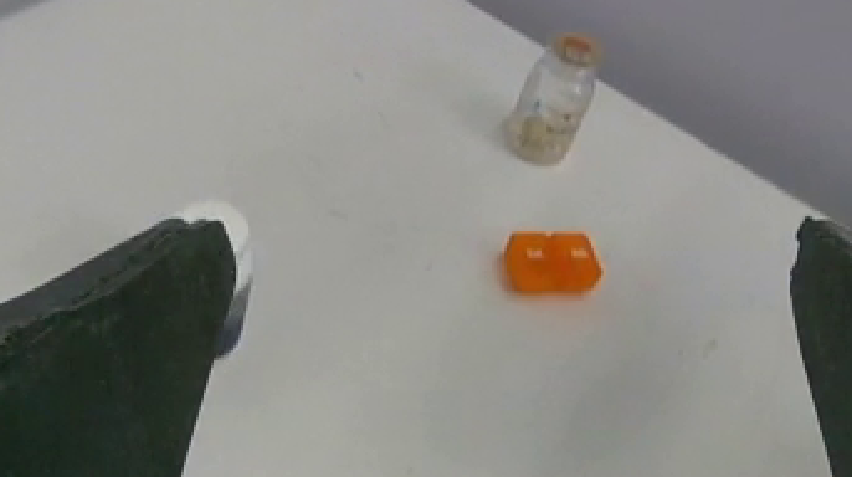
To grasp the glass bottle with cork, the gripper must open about five centimetres.
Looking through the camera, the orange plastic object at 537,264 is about sixty-three centimetres away.
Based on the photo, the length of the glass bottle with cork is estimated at ten centimetres.
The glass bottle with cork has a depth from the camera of seventy-one centimetres.
